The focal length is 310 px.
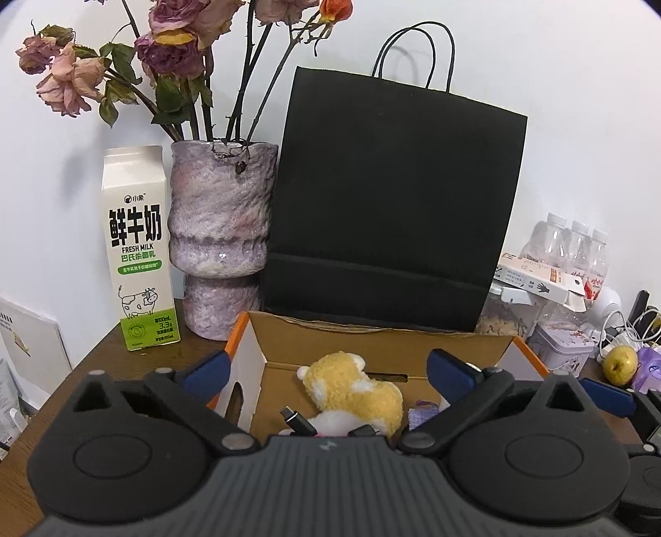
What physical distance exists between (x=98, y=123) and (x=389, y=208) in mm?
491

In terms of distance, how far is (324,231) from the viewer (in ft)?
1.036

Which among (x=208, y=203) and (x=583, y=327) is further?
(x=583, y=327)

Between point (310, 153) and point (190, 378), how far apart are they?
0.248 m

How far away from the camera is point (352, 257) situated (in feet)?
1.063

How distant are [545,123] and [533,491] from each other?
50.9 cm

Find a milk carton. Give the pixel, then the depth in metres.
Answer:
(139, 252), 0.283 metres

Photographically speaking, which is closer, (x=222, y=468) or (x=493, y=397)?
(x=222, y=468)

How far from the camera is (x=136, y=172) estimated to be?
0.262 metres

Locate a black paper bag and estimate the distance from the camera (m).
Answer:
(393, 207), 0.302 m

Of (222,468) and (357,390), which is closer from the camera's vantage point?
(222,468)

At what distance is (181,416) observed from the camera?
66mm

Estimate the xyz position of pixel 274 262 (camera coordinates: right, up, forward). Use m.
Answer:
(-0.059, 0.014, 0.328)

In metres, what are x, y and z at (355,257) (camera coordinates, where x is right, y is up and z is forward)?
(0.028, 0.019, 0.324)

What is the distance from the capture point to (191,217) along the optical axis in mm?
295

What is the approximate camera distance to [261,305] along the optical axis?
0.362 m

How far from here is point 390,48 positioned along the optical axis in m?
0.327

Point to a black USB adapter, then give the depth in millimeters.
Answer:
[298,421], 193 millimeters

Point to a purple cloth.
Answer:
[422,415]

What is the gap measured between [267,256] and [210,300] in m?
0.090

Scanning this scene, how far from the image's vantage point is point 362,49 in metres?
0.328
